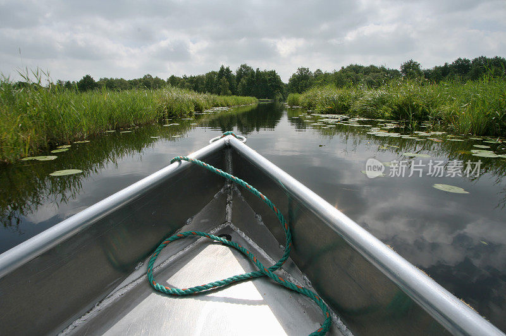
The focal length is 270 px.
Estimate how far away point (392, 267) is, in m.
0.647
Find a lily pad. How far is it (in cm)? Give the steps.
Location: (40, 158)
Edge pixels: (21, 159), (57, 156)
Size in pixels = sqrt((57 - 21)**2 + (159 - 156)**2) = 36 px
Actual size ~ 27.0 cm
Distance = focal length * actual size / size in pixels = 270 * 27.0 / 36 = 202.5 cm
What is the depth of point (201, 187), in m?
1.122
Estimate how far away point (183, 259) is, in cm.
99.7
